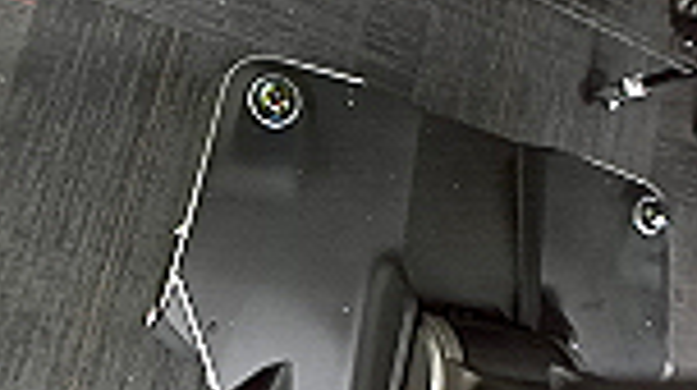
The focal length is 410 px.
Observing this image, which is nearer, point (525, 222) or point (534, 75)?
point (525, 222)

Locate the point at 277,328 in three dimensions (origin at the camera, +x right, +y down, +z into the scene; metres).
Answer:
(-0.068, 0.128, 0.392)

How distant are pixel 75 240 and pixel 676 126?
4.102 ft

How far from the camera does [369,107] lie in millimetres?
467

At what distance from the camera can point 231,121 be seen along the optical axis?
1.344 feet

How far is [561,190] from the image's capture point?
54.2 centimetres

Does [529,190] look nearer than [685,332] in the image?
Yes

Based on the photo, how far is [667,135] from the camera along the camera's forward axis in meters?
0.96

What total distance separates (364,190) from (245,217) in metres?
0.13

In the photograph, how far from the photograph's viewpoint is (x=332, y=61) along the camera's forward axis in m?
0.72

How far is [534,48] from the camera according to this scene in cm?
85.0

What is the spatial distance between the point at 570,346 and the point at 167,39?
686mm

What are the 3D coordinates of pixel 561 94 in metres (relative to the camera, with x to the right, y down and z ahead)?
(0.447, -0.211, 0.869)

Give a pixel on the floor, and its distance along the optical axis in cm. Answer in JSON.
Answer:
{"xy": [66, 208], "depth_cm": 58.1}

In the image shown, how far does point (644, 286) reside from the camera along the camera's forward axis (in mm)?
559

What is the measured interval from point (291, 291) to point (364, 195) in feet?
0.42

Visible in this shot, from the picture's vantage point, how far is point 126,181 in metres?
0.61

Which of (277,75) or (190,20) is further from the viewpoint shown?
(190,20)
